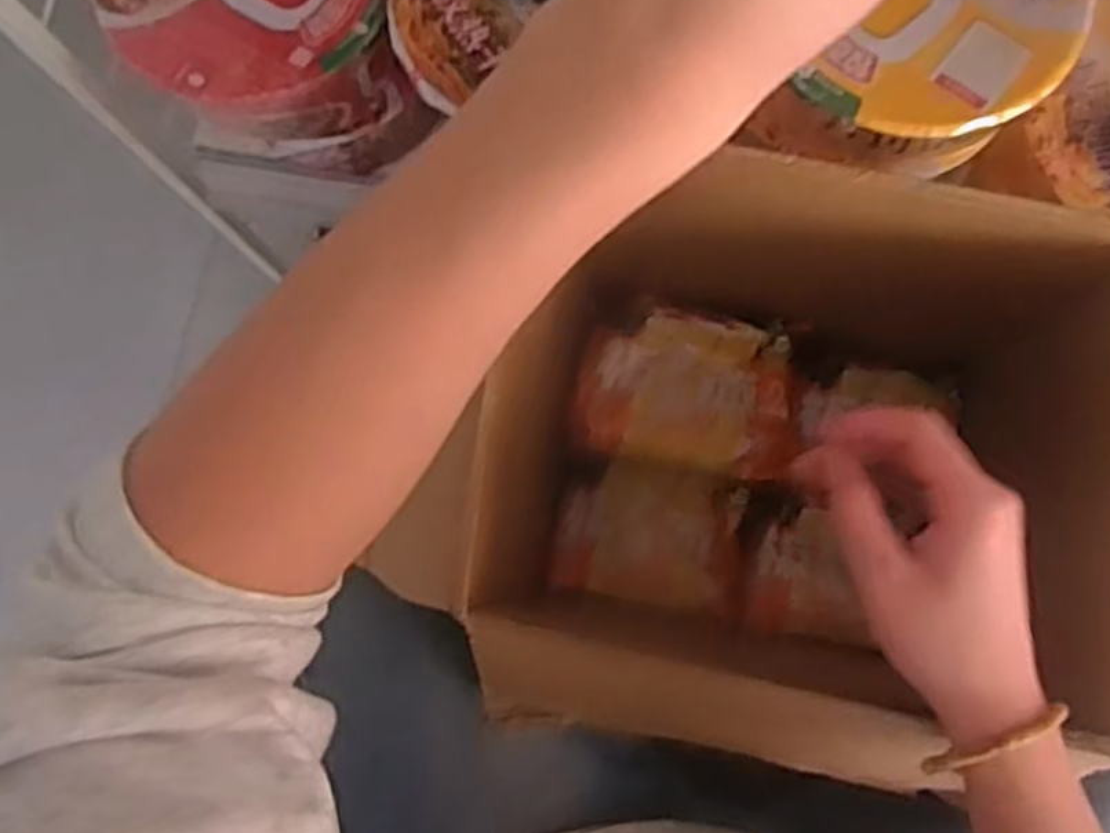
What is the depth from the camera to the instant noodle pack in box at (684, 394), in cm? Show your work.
Edges: (571, 395), (796, 395)
Physical span across the view ≈ 15.9 cm
Apparent span = 796 − 571 = 225 px
Focal length ≈ 980 px
Distance = focal length × physical span ÷ apparent span = 980 × 15.9 ÷ 225 = 69.3 cm
